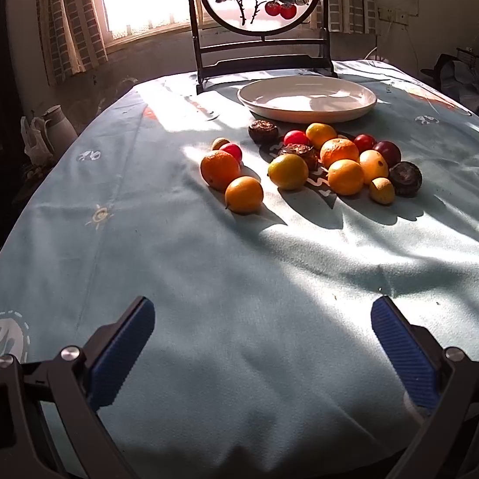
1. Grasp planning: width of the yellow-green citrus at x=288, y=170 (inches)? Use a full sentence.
Edge to edge, the yellow-green citrus at x=288, y=170 spans 1.6 inches.
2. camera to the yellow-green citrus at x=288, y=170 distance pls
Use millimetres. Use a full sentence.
Relative to the camera, the yellow-green citrus at x=288, y=170 sits at a depth of 269 millimetres.
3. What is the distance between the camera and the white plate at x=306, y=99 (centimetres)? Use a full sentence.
The white plate at x=306, y=99 lies at roughly 48.9 centimetres from the camera.
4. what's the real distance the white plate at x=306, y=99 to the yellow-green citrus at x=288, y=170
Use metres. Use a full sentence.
The white plate at x=306, y=99 and the yellow-green citrus at x=288, y=170 are 0.299 metres apart.
